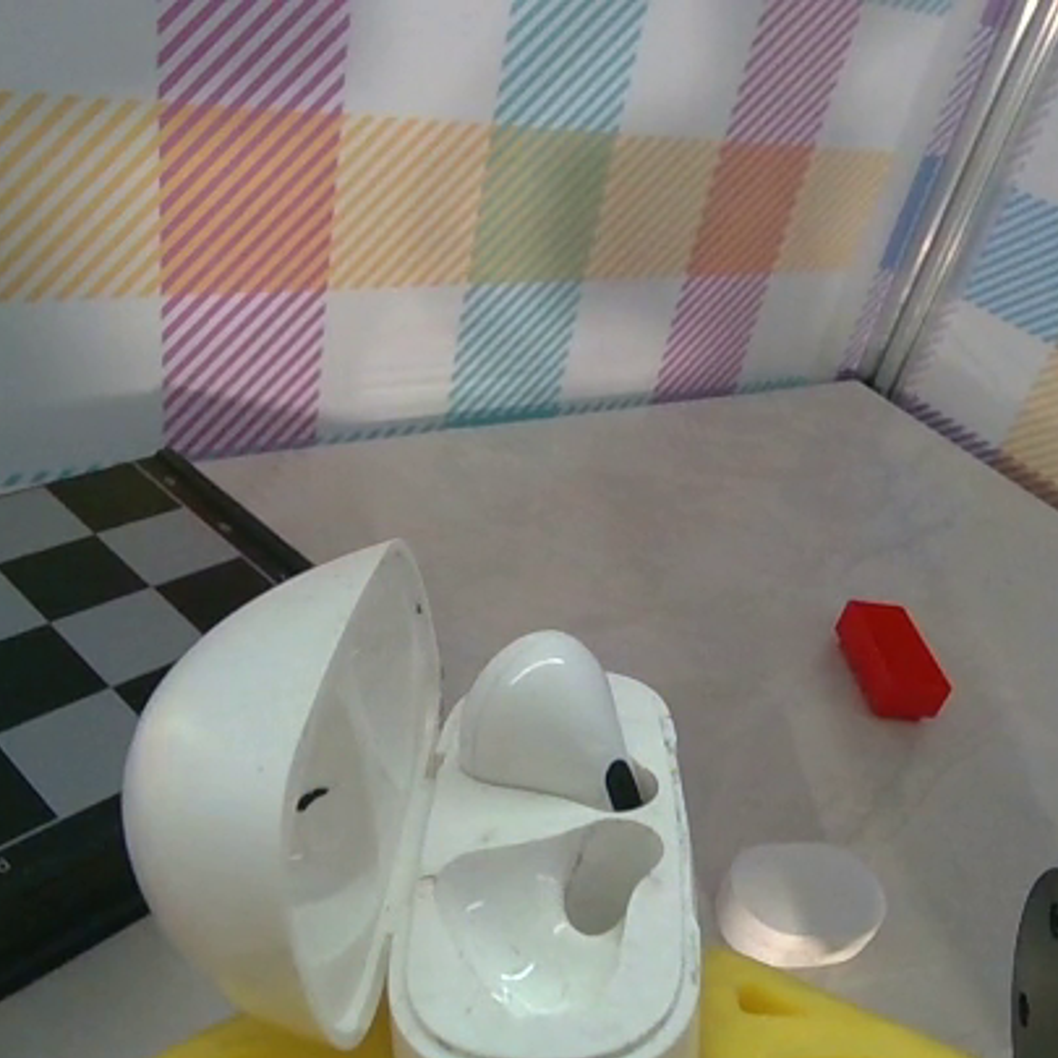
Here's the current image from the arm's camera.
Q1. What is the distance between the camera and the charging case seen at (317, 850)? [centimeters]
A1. about 6 cm

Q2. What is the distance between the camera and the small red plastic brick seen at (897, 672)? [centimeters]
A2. about 48 cm

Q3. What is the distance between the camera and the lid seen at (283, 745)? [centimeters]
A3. about 6 cm

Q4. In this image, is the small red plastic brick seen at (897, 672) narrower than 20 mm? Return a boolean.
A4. false

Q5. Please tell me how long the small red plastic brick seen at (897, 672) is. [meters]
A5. about 0.07 m

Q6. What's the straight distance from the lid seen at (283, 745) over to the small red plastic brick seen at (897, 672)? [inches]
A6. about 18 in

